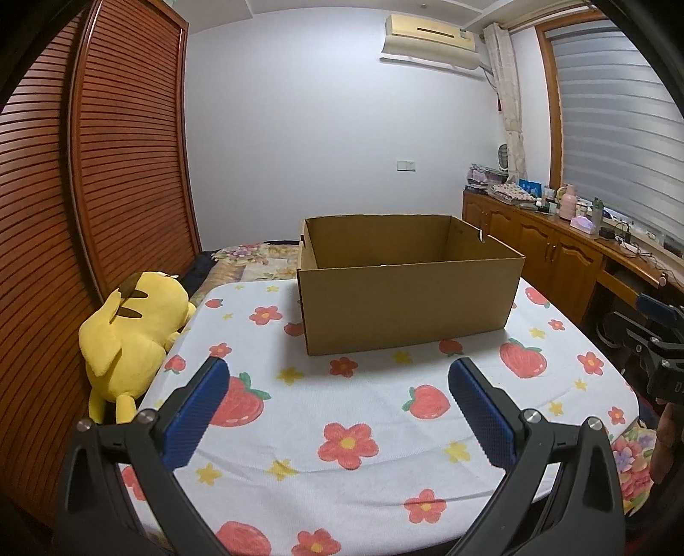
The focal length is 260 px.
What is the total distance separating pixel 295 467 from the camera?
0.192 m

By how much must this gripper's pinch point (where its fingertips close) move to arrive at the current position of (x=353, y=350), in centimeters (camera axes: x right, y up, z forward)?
(1.8, -5.2, 20.2)

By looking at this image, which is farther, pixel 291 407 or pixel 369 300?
pixel 369 300

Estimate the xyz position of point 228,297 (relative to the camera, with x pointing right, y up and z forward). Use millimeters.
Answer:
(-215, -26, 472)

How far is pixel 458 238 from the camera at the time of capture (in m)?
0.477

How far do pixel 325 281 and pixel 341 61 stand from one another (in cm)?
221.6

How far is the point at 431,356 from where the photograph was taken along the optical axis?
0.320 metres

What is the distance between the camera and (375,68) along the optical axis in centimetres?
161.7

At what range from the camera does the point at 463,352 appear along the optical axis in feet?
1.051

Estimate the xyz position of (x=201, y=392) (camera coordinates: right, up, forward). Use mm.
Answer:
(-50, -40, 80)

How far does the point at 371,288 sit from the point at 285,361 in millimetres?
144

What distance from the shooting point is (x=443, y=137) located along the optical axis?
193.7 cm

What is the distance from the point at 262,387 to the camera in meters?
0.280

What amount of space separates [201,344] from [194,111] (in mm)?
2244

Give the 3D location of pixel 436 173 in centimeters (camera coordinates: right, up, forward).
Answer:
(86.5, 98.2, 209.8)

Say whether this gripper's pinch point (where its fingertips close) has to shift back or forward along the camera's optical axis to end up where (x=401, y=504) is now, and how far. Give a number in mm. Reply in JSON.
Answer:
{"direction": "forward", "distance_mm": 24}

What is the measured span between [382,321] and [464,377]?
220 mm

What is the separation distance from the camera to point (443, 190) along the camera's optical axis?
2176 mm

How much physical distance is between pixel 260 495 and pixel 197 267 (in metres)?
1.120

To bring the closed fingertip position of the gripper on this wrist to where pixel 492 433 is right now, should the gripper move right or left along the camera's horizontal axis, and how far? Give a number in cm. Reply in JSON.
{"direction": "right", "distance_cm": 5.1}

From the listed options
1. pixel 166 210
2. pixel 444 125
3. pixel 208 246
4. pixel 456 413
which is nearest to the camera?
pixel 456 413

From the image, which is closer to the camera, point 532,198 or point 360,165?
point 532,198

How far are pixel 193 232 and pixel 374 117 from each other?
1.640 meters

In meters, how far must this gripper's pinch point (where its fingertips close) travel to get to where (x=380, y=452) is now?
0.148

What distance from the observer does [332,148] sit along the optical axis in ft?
6.349

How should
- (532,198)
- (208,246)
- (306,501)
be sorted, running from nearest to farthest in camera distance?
(306,501) < (532,198) < (208,246)

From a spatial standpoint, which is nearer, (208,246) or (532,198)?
(532,198)
